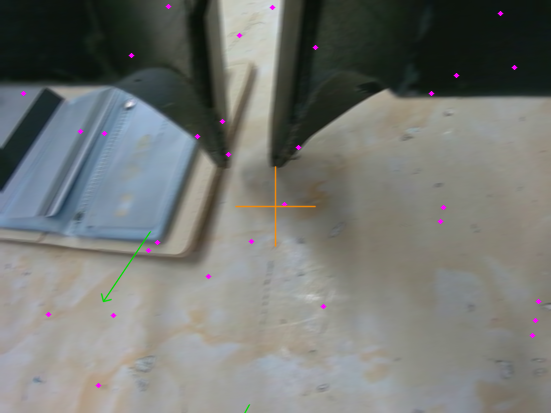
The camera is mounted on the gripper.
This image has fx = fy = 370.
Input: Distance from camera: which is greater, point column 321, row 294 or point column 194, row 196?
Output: point column 194, row 196
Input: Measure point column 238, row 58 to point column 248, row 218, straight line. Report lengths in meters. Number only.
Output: 0.10
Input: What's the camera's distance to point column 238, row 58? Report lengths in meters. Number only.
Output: 0.19
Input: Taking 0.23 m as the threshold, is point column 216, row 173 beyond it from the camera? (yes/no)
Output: no
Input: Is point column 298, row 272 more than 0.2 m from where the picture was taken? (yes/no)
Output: no
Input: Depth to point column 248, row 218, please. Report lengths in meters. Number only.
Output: 0.15
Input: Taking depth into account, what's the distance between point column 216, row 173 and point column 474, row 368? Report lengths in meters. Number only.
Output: 0.11
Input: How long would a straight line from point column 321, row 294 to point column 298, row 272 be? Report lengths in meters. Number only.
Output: 0.01
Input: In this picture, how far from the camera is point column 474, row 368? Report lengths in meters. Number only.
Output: 0.10
